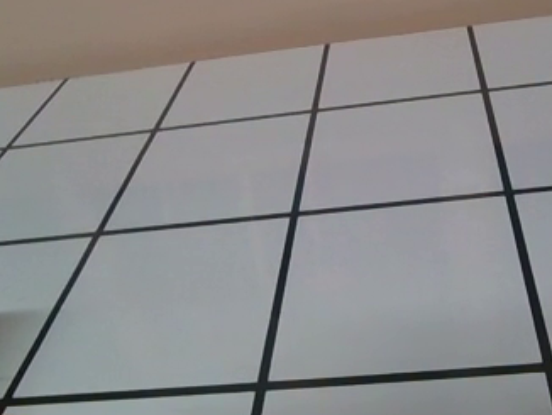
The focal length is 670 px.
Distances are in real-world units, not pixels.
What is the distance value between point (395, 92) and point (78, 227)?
19.2 cm

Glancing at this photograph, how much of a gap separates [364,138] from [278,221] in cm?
7.7

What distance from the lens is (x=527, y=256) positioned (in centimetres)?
25.8

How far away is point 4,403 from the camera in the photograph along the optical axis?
0.264m

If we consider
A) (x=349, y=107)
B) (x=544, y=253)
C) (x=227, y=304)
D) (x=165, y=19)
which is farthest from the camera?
(x=165, y=19)

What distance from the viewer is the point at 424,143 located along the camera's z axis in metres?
0.342

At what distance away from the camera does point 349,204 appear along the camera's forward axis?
0.314 meters

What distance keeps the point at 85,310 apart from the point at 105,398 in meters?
0.054

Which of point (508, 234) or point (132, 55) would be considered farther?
point (132, 55)

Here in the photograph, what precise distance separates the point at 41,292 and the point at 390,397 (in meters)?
0.172

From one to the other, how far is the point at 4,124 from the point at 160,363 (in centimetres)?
28.1

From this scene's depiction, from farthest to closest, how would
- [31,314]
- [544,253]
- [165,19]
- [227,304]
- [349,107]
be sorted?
[165,19], [349,107], [31,314], [227,304], [544,253]

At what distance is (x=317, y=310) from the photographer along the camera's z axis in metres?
0.263

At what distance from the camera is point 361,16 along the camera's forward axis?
47.4 centimetres

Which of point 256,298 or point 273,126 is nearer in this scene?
point 256,298

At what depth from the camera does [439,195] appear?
305 mm

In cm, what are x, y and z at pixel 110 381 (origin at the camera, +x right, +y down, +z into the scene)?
(-6.1, 6.5, 26.0)

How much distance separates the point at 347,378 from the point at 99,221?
17.4 cm

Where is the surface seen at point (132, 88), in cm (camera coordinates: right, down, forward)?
(-9.8, -8.3, 48.0)

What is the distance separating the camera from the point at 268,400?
0.234 meters

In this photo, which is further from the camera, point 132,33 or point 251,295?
point 132,33

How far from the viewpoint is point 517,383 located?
0.213 meters

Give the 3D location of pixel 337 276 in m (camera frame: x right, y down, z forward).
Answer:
(0.026, 0.029, 0.276)
